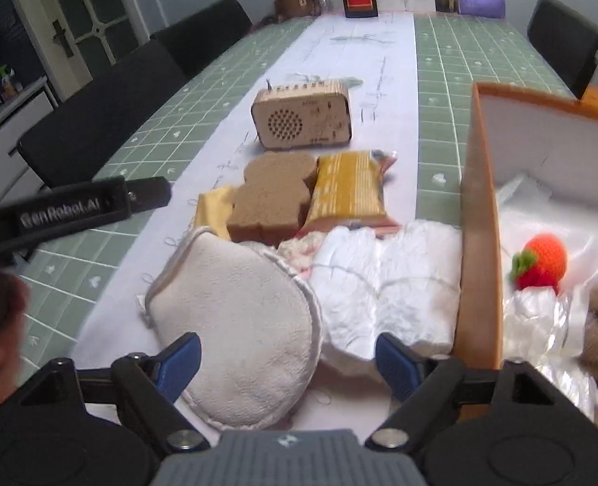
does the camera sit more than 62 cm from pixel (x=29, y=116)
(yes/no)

yes

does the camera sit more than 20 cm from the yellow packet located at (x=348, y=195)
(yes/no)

yes

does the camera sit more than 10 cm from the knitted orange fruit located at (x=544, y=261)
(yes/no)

yes

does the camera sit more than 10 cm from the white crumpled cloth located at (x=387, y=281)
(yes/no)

yes

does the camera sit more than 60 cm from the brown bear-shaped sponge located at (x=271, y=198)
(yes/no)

no

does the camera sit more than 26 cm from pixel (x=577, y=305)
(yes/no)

no

